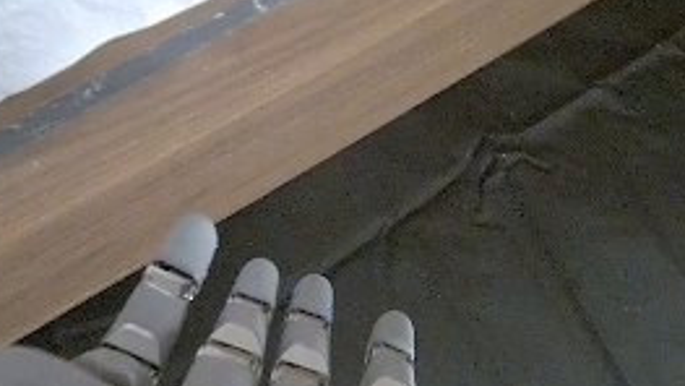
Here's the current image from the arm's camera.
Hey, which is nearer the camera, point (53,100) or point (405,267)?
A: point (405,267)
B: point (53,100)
B
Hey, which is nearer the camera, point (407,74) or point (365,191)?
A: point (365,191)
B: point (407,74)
B
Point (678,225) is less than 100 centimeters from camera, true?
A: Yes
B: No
A
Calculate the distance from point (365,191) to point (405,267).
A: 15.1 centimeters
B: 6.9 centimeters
B
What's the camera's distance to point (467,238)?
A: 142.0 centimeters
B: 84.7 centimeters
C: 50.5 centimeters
C
